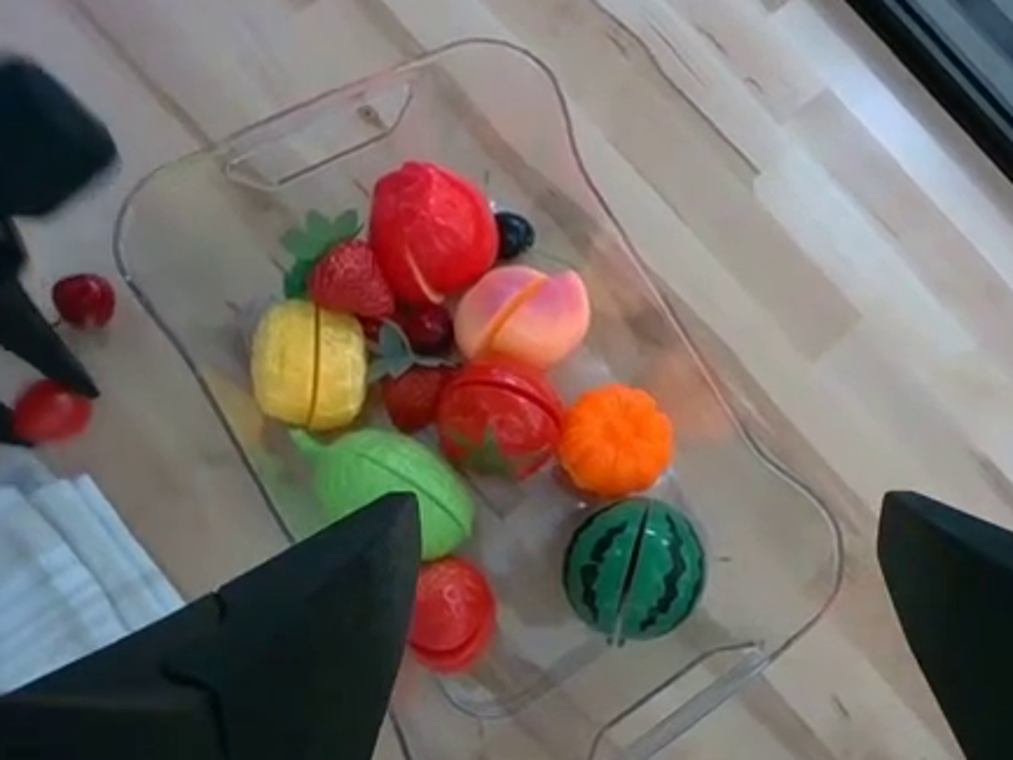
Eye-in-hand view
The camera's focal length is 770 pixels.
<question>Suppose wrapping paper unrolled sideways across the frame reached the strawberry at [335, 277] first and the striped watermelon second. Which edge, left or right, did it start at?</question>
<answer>left</answer>
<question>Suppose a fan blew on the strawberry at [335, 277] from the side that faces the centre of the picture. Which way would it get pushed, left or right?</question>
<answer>left</answer>
